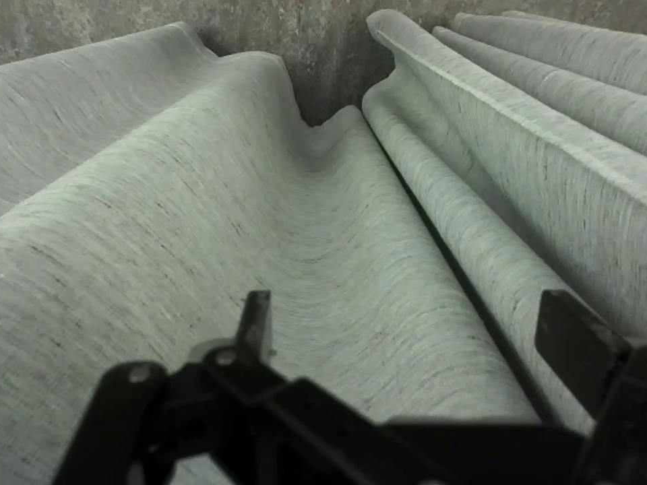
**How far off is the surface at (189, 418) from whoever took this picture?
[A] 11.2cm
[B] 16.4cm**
A

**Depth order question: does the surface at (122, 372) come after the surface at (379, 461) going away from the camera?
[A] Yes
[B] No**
A

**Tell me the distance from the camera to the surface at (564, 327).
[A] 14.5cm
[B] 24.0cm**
A

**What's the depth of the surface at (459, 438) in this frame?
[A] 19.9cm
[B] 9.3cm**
B

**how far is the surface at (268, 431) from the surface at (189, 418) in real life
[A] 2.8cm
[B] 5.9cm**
A

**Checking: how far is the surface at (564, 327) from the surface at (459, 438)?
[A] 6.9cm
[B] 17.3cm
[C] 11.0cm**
A

